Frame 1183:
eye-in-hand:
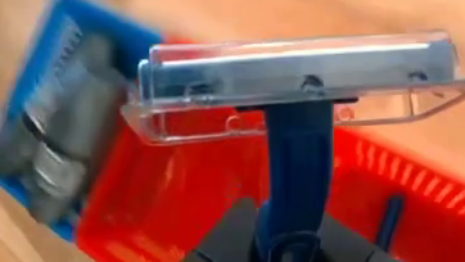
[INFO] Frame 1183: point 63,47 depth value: 0.314 metres.
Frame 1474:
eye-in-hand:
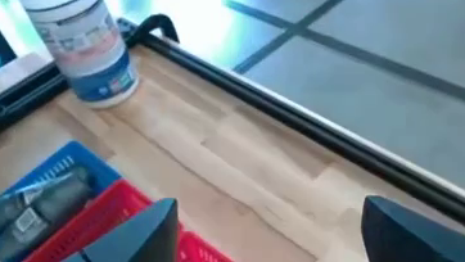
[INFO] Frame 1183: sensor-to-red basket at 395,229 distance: 0.248 metres.
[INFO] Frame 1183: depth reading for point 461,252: 0.234 metres.
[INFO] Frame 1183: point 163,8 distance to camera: 0.346 metres.
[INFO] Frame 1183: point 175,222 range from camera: 0.309 metres.
